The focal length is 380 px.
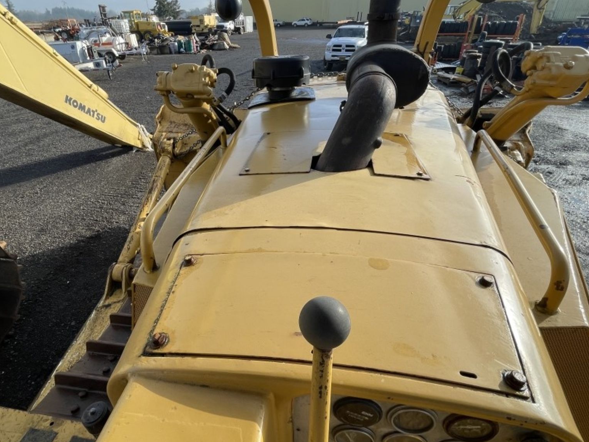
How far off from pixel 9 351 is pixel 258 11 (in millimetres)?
4586

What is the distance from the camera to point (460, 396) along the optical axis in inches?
43.7

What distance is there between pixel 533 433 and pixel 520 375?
0.67ft

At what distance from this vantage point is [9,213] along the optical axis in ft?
19.4

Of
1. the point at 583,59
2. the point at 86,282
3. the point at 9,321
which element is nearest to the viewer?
the point at 583,59

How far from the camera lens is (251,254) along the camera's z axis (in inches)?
62.4

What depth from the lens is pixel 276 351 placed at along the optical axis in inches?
46.8

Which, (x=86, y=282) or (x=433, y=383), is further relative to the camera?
(x=86, y=282)

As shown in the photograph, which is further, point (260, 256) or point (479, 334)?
point (260, 256)

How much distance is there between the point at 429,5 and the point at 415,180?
3.45 metres

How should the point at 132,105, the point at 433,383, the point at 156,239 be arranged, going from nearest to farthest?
the point at 433,383 → the point at 156,239 → the point at 132,105

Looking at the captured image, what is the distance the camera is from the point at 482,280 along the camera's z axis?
58.2 inches

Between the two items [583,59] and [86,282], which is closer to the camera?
[583,59]

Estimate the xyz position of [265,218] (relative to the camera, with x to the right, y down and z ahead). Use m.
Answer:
(-0.14, -0.01, 1.80)

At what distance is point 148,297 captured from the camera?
5.61ft

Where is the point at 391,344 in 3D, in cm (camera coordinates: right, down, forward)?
(30, 38, 124)

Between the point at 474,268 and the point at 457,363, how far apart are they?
1.50ft

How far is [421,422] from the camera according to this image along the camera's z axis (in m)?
1.27

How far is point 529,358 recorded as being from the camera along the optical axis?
49.7 inches

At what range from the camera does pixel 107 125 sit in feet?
22.9

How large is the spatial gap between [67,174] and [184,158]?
4593 mm

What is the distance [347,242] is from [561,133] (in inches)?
386

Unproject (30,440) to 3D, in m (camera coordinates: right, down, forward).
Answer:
(-1.17, 0.97, 1.64)
